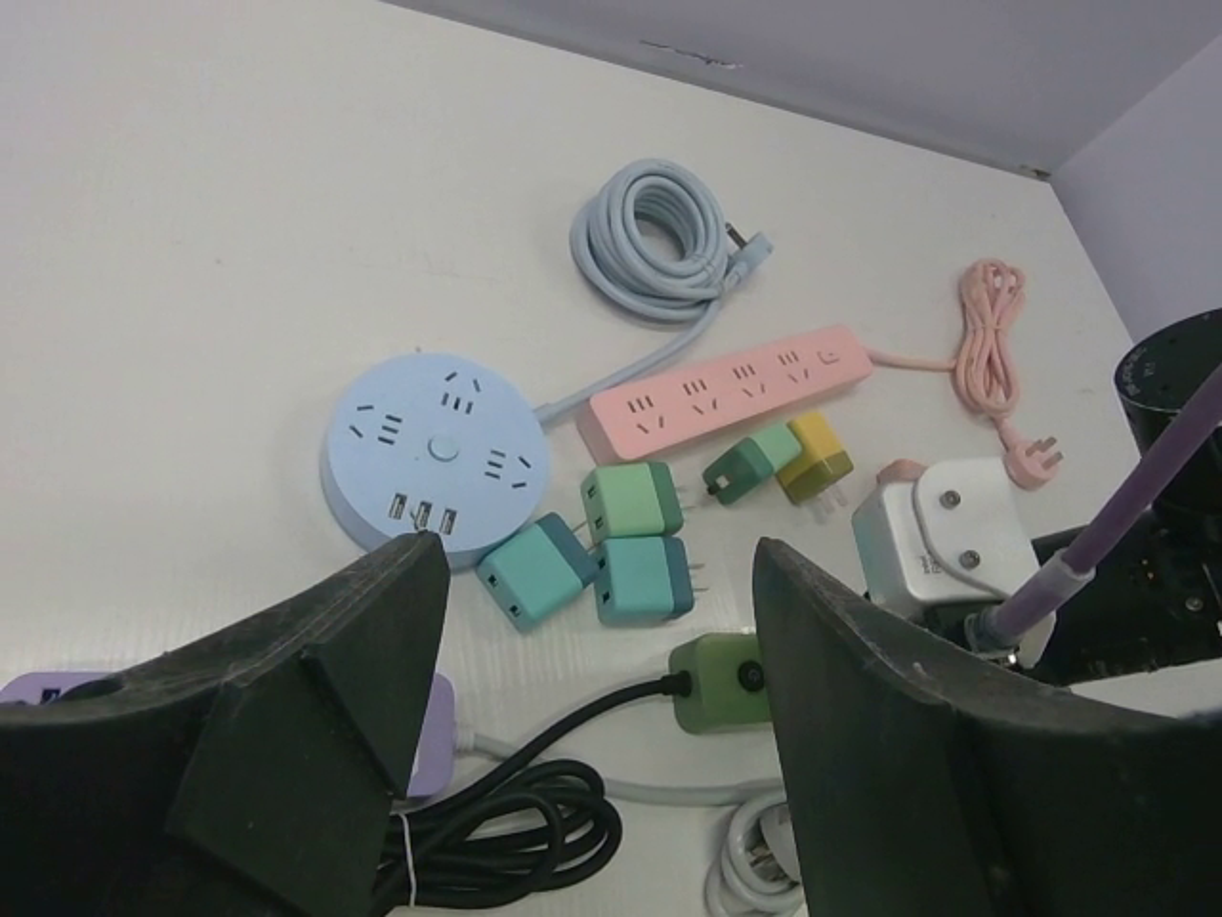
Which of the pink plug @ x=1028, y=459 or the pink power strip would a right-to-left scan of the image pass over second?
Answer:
The pink power strip.
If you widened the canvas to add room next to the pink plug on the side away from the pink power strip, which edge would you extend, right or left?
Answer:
Right.
